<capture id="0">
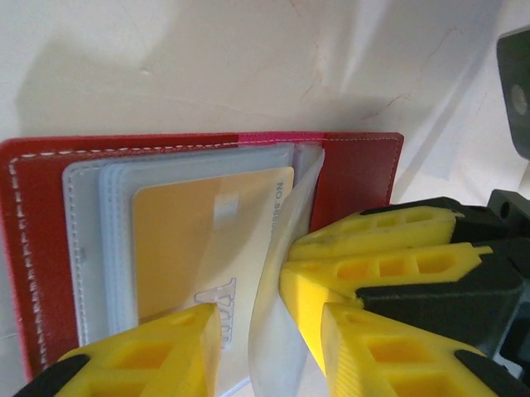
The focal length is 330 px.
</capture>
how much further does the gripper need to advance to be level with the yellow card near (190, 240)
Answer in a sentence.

The along-axis distance from the fingertips to the yellow card near (190, 240) works out to 0.5 centimetres.

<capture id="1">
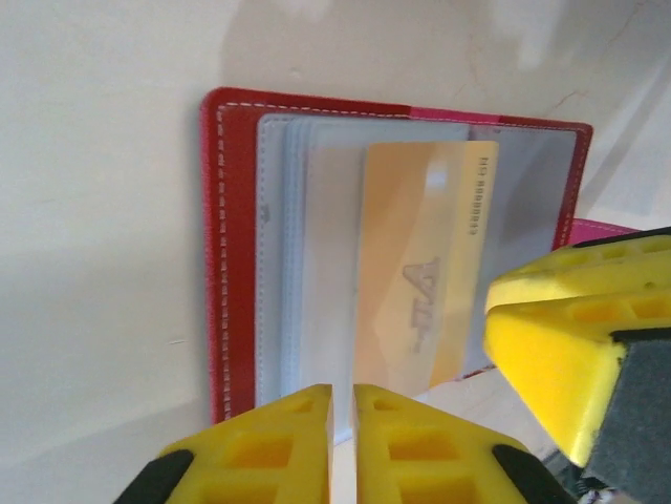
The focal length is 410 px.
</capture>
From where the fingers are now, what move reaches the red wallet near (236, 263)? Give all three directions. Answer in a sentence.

For the tool tip to get to the red wallet near (236, 263), move it 2.5 centimetres to the left, 2.8 centimetres up and 1.6 centimetres forward.

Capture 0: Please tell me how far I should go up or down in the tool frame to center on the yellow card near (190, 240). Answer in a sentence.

In the tool frame, the up-or-down offset from the tool line to the yellow card near (190, 240) is 2.3 centimetres up.

